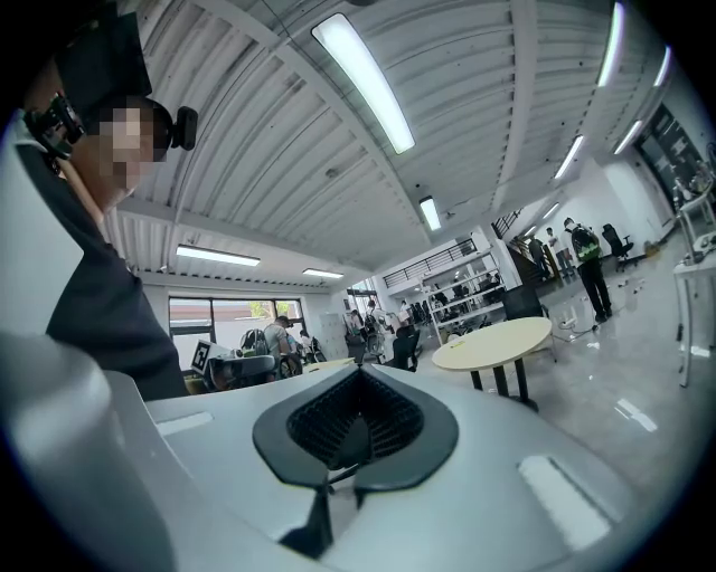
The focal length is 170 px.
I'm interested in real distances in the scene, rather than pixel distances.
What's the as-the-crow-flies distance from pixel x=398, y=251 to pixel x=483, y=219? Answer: ~2.50 m
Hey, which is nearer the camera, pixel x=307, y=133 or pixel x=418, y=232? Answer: Pixel x=307, y=133
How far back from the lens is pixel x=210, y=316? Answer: ~2.94 m
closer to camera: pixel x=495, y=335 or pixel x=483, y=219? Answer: Pixel x=495, y=335
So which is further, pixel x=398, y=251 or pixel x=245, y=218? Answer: Pixel x=398, y=251
